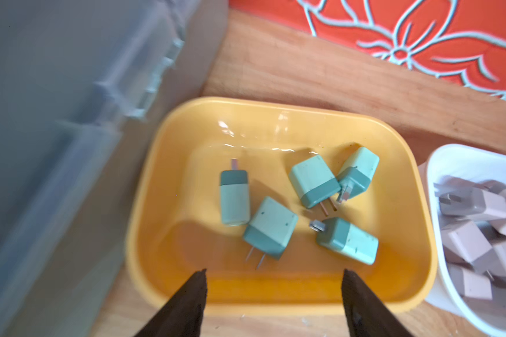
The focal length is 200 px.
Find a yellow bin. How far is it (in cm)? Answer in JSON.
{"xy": [180, 241], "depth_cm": 19.4}
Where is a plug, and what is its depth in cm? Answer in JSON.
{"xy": [342, 237], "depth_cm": 18.2}
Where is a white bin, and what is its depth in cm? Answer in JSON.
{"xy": [470, 165], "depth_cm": 23.4}
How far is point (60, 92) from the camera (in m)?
0.088
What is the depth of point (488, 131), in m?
0.323
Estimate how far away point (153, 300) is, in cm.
12.5
